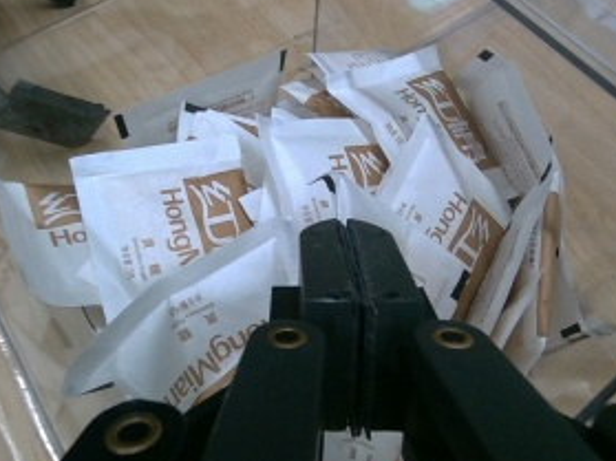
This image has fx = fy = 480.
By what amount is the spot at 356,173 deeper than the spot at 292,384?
About 0.088 m.
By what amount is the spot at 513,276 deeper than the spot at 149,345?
About 0.024 m.
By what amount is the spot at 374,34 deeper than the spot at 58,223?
About 0.041 m.
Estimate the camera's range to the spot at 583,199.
About 0.220 m.
